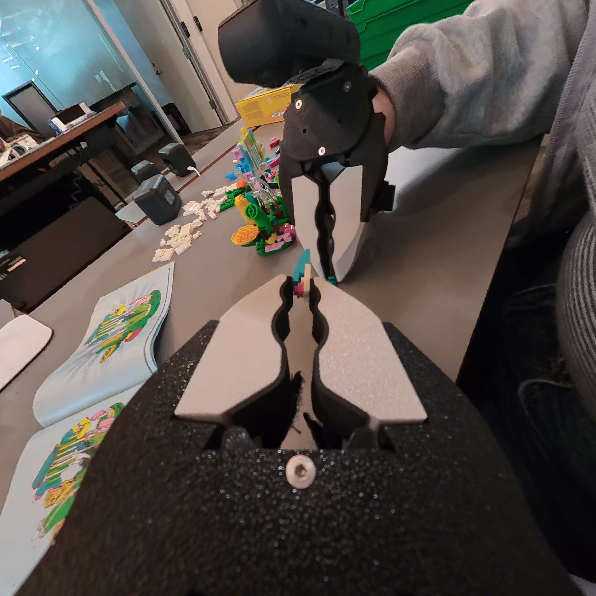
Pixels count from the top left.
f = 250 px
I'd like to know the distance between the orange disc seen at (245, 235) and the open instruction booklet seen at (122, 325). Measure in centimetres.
about 18.4 centimetres
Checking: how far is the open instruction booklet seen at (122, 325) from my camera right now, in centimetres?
about 29.8 centimetres
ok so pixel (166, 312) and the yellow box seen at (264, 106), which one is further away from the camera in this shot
the yellow box seen at (264, 106)
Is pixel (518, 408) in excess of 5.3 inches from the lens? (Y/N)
Y
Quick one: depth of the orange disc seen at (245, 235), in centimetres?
about 27.1 centimetres
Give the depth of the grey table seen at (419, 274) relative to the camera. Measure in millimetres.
about 204 millimetres
